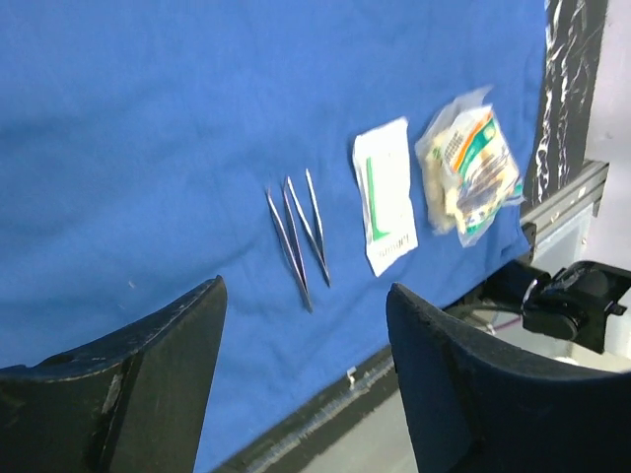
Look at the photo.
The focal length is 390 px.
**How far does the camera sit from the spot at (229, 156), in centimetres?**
Roughly 24.2cm

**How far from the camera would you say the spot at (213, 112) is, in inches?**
Roughly 9.0in

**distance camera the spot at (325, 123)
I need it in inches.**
Roughly 10.8in

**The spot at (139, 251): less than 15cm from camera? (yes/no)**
No

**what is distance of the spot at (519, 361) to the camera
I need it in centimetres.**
Roughly 7.2cm

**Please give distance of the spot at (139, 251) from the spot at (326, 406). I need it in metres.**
Roughly 0.260m

